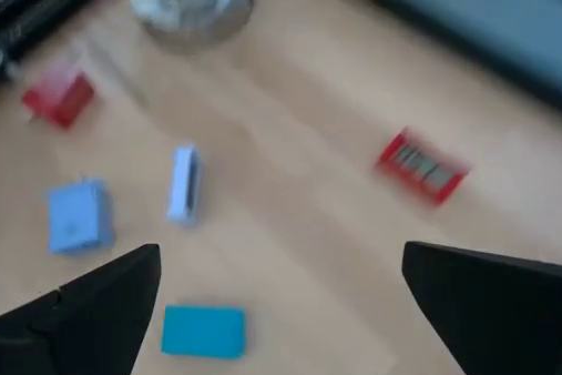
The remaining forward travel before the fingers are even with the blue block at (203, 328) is 0.123 metres.
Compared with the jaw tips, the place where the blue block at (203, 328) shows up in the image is lower.
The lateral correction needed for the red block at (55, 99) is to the left.
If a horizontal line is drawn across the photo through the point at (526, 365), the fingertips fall above it.
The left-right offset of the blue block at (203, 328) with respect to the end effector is 0.048 metres left.
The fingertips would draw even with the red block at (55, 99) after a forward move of 0.263 metres.
